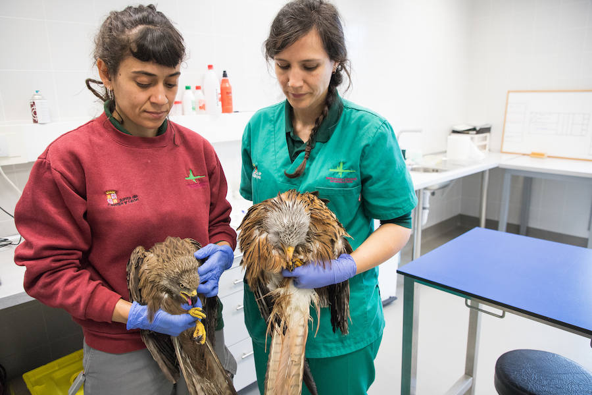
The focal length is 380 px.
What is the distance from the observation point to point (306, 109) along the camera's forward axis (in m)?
1.41

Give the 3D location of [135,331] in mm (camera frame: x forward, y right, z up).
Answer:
(1195, -498, -416)

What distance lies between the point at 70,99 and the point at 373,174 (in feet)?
6.53

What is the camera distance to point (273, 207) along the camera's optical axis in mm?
1105

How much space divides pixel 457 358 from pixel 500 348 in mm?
418

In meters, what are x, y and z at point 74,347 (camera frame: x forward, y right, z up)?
(2.58, -1.48, -1.00)

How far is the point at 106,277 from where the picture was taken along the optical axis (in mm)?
1179

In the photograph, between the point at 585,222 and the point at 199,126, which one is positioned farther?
the point at 585,222

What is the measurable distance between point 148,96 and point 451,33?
16.1ft

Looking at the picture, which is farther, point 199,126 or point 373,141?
point 199,126

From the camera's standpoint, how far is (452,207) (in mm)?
5605

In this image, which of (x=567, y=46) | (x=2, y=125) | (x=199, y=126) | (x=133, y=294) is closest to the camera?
(x=133, y=294)

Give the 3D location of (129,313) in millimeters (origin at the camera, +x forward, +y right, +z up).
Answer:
(1107, -481, -333)

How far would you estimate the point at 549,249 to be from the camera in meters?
2.12

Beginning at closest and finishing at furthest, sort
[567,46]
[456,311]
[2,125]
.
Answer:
[2,125]
[456,311]
[567,46]

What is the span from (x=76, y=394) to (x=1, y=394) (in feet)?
3.76

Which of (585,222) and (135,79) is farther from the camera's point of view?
(585,222)

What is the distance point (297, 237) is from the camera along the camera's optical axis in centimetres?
108

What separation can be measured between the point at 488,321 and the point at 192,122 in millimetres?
3011

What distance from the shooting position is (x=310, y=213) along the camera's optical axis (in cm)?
111

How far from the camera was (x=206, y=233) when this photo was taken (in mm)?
1374

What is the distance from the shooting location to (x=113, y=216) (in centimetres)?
114

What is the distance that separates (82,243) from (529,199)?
537 cm
